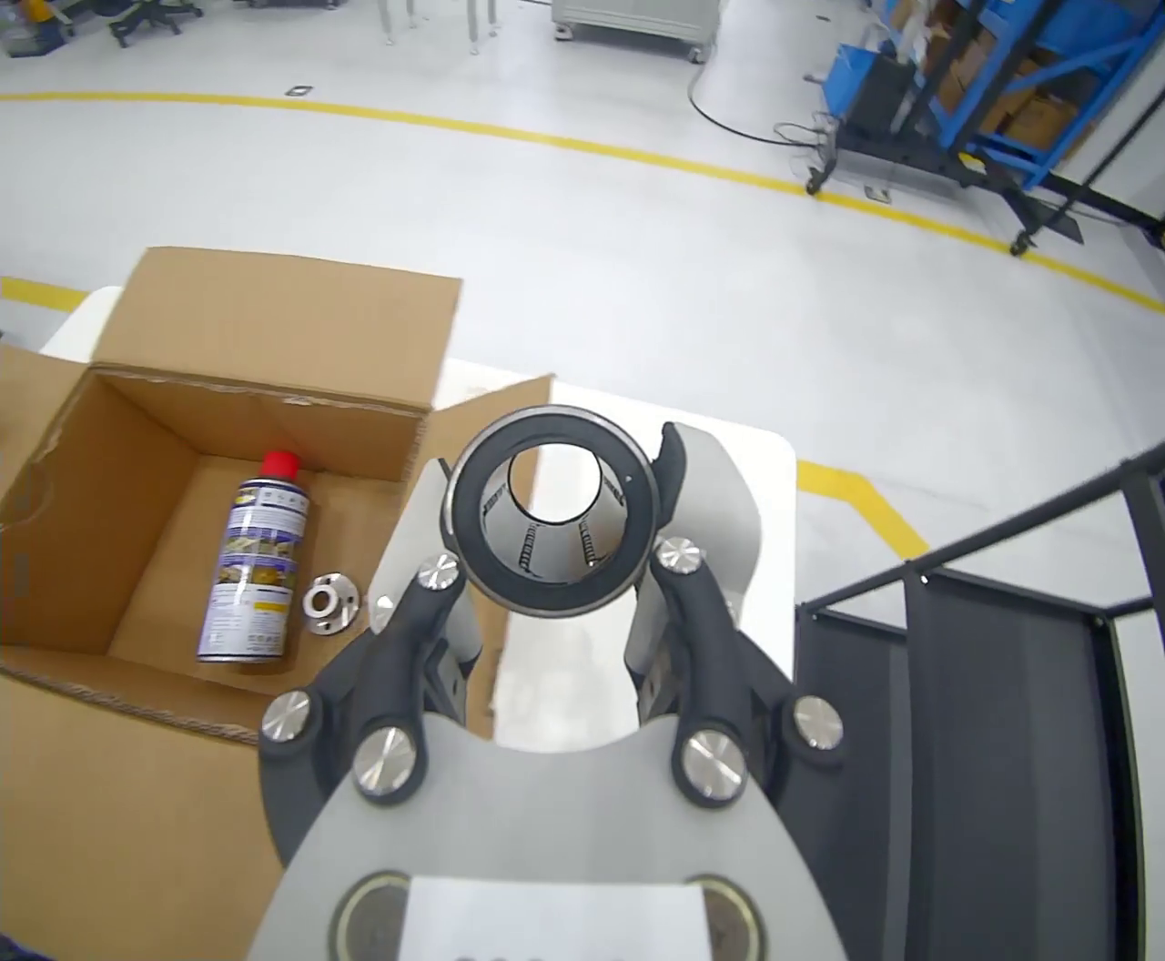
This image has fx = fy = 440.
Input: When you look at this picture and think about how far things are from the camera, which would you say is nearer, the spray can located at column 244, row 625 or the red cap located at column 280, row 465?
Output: The spray can
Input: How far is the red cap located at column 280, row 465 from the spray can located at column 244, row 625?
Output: About 15.0 centimeters
